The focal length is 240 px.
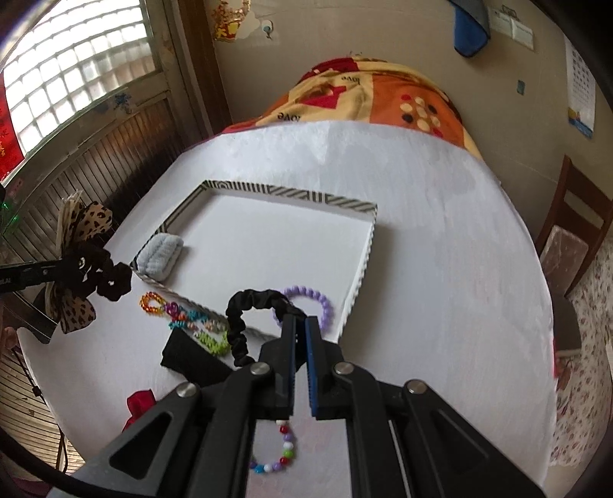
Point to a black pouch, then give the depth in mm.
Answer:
(192, 356), 211 mm

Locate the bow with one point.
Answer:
(82, 225)

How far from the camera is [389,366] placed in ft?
0.721

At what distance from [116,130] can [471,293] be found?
83.6 cm

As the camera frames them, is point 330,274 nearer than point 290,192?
Yes

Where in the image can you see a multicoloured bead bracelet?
[280, 452]

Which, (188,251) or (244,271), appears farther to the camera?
(188,251)

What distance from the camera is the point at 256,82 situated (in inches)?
25.01

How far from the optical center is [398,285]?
0.278 m

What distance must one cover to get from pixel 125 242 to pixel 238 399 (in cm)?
48.1

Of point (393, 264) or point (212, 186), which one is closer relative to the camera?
point (393, 264)

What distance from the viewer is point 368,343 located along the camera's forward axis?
239 mm

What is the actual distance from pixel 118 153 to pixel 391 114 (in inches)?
27.39

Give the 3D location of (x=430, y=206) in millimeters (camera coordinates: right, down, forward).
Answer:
(228, -93, 347)

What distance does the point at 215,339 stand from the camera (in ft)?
0.846

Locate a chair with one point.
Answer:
(575, 229)

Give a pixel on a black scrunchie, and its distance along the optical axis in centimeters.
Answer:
[236, 319], 15.4 centimeters

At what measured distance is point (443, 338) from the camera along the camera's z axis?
8.95 inches

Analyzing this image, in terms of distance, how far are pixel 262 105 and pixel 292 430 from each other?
0.899 m

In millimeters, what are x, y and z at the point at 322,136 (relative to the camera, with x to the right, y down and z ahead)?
(50, -246, 419)

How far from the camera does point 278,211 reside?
1.258 ft

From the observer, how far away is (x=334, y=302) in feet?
0.898
